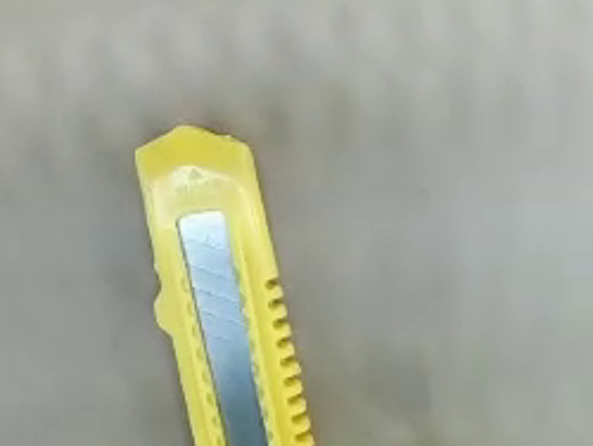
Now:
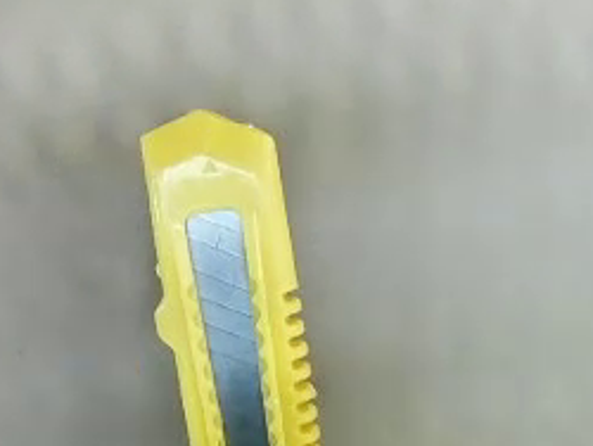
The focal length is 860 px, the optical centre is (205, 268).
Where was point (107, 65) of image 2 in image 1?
[157, 70]
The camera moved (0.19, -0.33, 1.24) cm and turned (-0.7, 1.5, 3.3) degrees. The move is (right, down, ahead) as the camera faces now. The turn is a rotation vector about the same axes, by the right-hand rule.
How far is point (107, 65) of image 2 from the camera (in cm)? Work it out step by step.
Same point in image 1: (157, 70)
Lens distortion: small
Without the rotation = (157, 70) rotated by (0.7, -1.5, -3.3) degrees = (123, 62)
Parallax in x = 123 − 107 = 16 px
Pixels from centre = 123 − 205 = -82 px
Depth = (focal length × move right − pixels from centre × move ahead) ÷ parallax = (860 × 0.19 − (-82) × 1.24) ÷ 16 = (163.4 − (-101.68)) ÷ 16 = 265.08 ÷ 16 = 16.6 cm
